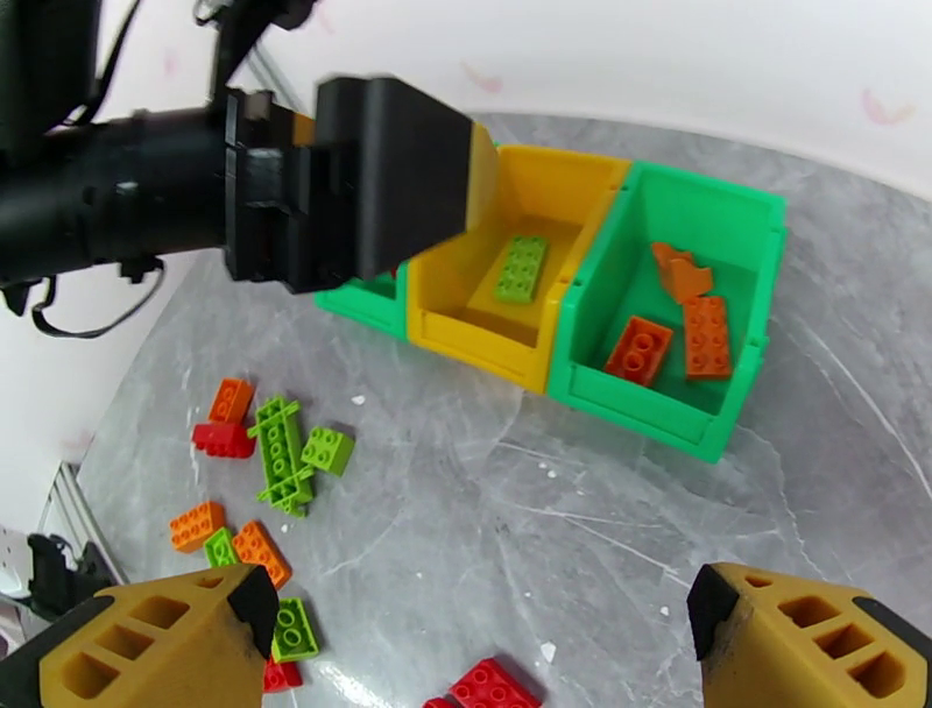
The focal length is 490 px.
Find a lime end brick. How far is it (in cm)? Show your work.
Position in the image: (525, 256)
Opposite edges: (503, 264), (539, 274)
Apparent span = √((539 - 503)² + (274 - 264)²) = 37 px
Physical span ≈ 3.1 cm
Distance = focal length · physical span / apparent span = 490 · 3.1 / 37 = 41.1 cm
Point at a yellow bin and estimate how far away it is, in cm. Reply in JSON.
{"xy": [555, 195], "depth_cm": 40.1}
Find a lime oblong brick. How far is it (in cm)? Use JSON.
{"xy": [292, 639], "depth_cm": 29.5}
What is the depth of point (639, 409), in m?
0.28
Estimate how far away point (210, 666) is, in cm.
6.2
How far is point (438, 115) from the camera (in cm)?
12.9
